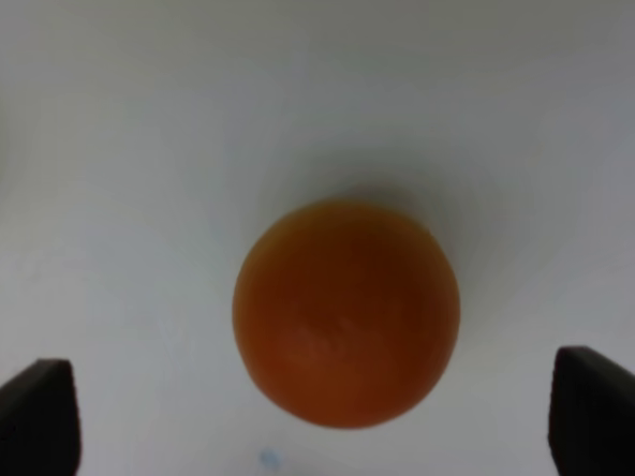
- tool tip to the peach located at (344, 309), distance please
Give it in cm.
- about 5.9 centimetres
